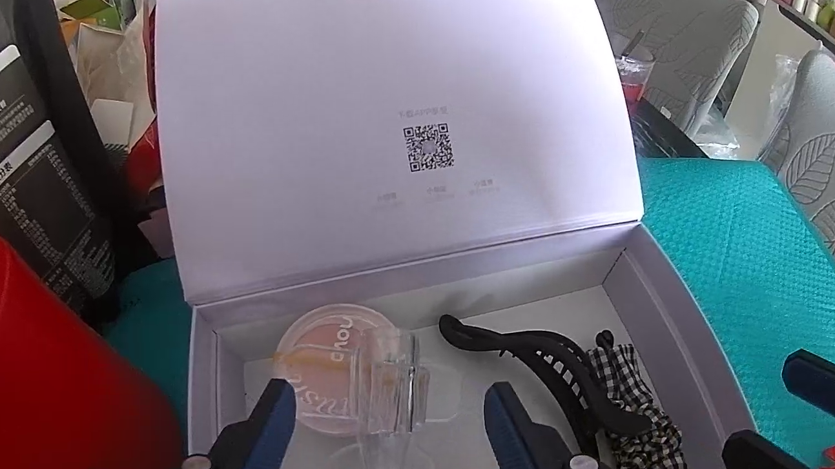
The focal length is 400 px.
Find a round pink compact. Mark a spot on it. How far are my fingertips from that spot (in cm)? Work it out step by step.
Where the fingertips would meet: pixel (384, 387), depth: about 13.1 cm
Round pink compact: pixel (317, 347), depth: about 15.7 cm
Forward = object depth - fingertip depth = 15.7 - 13.1 = 2.6 cm
Right of the fingertips: about -2.7 cm
Down from the fingertips: about -1.0 cm
Total distance = sqrt(forward^2 + right^2 + down^2) = sqrt(2.6^2 + (-2.7)^2 + (-1.0)^2) = 3.9 cm
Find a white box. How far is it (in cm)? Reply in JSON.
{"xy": [292, 84], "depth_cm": 14.4}
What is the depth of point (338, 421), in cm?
14.7
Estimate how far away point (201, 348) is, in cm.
14.8
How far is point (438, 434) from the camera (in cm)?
17.3
